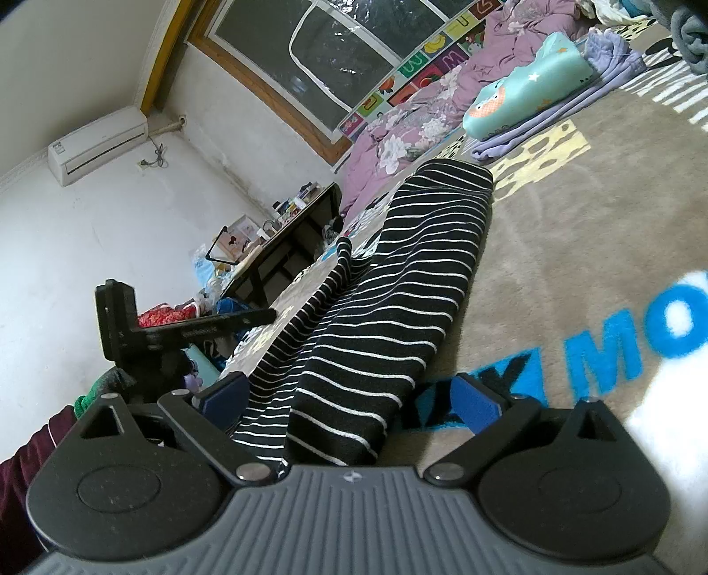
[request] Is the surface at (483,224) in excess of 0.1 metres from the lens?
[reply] yep
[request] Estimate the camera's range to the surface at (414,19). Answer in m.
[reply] roughly 1.21 metres
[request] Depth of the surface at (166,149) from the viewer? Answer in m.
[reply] roughly 2.09 metres
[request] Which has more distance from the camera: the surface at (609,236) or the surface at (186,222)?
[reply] the surface at (186,222)
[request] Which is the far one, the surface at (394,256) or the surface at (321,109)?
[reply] the surface at (321,109)
